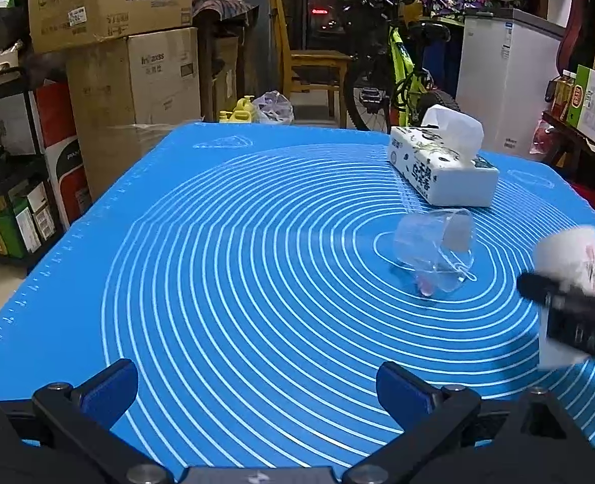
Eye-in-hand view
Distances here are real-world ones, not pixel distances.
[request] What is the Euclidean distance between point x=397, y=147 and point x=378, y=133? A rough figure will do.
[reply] Somewhere around 147 mm.
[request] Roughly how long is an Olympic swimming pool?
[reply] 50 metres
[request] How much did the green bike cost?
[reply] I can't tell the bike's price from a photo.
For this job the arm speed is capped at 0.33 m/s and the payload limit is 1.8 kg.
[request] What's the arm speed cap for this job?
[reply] The arm speed is capped at 0.33 m/s.
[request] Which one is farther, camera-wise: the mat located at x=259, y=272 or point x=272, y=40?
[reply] Looks like point x=272, y=40.
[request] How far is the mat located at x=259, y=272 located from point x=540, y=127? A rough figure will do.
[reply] About 1449 mm apart.
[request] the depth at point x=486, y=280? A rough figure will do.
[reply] 301 mm, roughly.
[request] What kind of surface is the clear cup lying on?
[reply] It is on a blue surface printed with thin white curved lines.
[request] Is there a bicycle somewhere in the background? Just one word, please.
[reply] Yes
